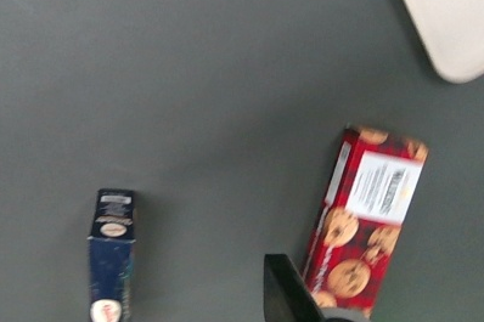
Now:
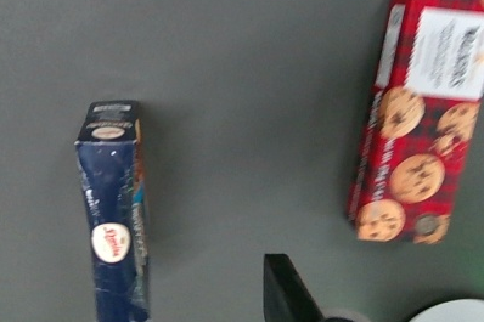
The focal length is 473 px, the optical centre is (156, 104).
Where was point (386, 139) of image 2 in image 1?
[327, 246]
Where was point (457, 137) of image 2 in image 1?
[382, 251]
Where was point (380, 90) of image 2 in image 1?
[327, 206]
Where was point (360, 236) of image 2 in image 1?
hidden
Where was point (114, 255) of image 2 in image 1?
out of view
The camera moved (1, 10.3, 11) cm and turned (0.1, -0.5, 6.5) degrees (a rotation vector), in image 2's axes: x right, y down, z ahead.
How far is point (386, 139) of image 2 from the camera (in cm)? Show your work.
Same point in image 1: (327, 246)
Lens distortion: small
Without the rotation = (327, 246) rotated by (-0.1, 0.5, -6.5) degrees = (347, 227)
Parallax in y = 227 − 139 = 88 px
Pixels from centre = 227 − 104 = 123 px
Depth = (focal length × move down − pixels from centre × move ahead) / parallax = (473 × 10.3 − 123 × 11) / 88 = (4871.9 − 1353) / 88 = 3518.9 / 88 = 40.0 cm
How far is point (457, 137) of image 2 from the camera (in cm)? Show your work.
Same point in image 1: (382, 251)
Lens distortion: small
Without the rotation = (382, 251) rotated by (-0.1, 0.5, -6.5) degrees = (403, 226)
Parallax in y = 226 − 137 = 89 px
Pixels from centre = 226 − 104 = 122 px
Depth = (focal length × move down − pixels from centre × move ahead) / parallax = (473 × 10.3 − 122 × 11) / 89 = (4871.9 − 1342) / 89 = 3529.9 / 89 = 39.7 cm
